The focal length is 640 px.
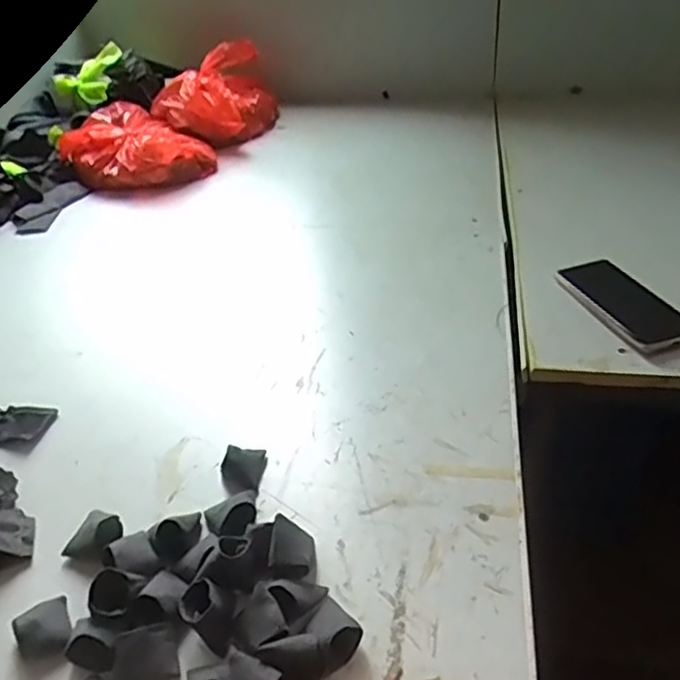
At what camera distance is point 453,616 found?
0.44 m

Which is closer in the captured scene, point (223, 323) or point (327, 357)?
point (327, 357)

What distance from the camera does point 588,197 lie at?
0.80 m

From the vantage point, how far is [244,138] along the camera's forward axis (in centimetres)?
120.0

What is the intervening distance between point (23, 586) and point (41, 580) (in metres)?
0.01

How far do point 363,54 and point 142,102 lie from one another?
0.44m

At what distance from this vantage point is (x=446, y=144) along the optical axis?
3.404ft

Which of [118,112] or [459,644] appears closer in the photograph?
[459,644]

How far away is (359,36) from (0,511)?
1.07m

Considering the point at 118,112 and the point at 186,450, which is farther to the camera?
the point at 118,112

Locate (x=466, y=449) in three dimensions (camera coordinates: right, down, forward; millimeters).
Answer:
(111, 96, 560)

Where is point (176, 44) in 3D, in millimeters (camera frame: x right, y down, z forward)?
(-356, -642, 1381)

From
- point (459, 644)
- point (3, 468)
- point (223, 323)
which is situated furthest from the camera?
point (223, 323)

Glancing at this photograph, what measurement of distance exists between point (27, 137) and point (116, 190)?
0.19 m

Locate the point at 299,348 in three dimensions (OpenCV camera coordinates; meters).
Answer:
(-0.043, 0.009, 0.686)

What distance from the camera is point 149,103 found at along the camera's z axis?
122.9 centimetres

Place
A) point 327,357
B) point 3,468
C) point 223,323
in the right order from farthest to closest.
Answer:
point 223,323 → point 327,357 → point 3,468

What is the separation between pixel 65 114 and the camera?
121.3 cm

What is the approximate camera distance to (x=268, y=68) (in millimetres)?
1590

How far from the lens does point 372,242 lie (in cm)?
83.7

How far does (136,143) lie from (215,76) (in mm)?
234

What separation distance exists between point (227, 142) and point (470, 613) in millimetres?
965

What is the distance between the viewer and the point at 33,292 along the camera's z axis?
0.84 m
